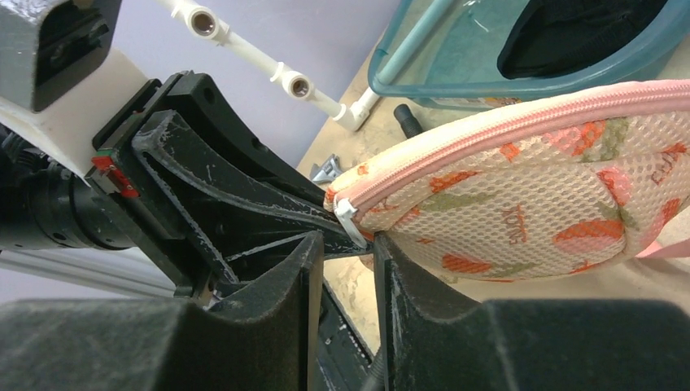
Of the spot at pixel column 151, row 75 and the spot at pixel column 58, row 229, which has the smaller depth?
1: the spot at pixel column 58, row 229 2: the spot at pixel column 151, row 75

1: the spot at pixel column 58, row 229

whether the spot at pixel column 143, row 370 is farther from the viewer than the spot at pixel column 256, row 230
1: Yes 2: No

2: No

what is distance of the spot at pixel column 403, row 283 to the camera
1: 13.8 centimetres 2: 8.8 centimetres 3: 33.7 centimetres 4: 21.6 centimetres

2: 8.8 centimetres

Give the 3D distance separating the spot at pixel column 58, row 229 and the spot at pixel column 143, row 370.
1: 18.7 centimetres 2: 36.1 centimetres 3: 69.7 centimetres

1: 18.7 centimetres

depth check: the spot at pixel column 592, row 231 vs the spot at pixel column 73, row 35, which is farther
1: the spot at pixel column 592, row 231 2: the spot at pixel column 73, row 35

1: the spot at pixel column 592, row 231

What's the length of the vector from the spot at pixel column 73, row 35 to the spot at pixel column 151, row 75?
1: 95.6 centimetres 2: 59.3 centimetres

2: 59.3 centimetres

